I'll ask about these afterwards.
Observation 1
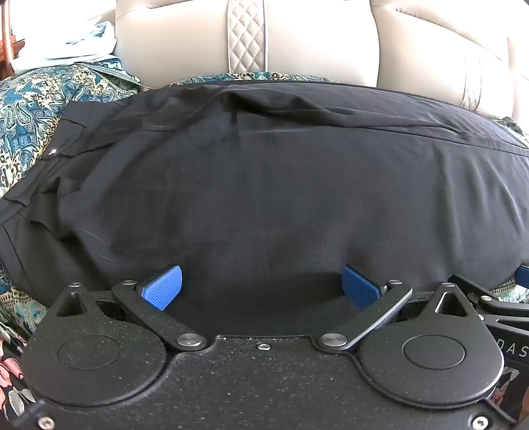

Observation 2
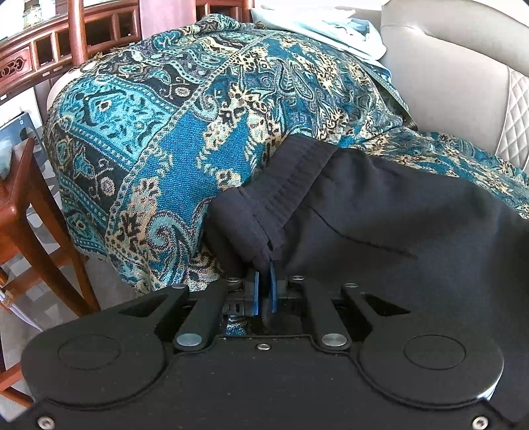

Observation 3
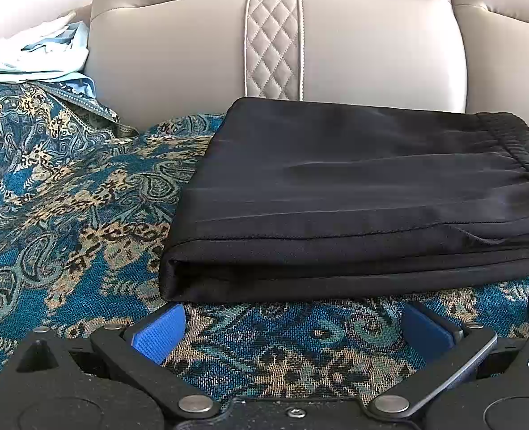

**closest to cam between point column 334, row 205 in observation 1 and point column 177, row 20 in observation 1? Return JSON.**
{"answer": "point column 334, row 205 in observation 1"}

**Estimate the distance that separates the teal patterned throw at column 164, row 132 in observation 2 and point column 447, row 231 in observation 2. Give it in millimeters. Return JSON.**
{"answer_mm": 225}

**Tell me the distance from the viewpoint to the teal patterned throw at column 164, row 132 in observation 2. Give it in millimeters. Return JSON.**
{"answer_mm": 168}

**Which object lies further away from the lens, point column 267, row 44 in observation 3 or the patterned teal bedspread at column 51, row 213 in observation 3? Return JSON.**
{"answer": "point column 267, row 44 in observation 3"}

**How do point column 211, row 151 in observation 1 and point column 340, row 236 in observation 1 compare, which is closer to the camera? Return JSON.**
{"answer": "point column 340, row 236 in observation 1"}

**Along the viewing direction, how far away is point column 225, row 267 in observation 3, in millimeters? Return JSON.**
{"answer_mm": 152}

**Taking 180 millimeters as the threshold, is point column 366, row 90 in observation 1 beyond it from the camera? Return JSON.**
{"answer": true}

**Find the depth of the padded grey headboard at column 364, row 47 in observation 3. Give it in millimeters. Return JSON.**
{"answer_mm": 441}

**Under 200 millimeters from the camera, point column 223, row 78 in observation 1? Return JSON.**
{"answer": false}

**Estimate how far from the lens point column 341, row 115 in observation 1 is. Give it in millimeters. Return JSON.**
{"answer_mm": 247}

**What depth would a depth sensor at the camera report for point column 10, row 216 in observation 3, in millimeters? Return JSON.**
{"answer_mm": 285}

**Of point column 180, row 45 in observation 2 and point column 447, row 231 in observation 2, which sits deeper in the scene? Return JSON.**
{"answer": "point column 180, row 45 in observation 2"}

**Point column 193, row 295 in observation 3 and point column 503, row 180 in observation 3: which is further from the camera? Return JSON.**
{"answer": "point column 503, row 180 in observation 3"}

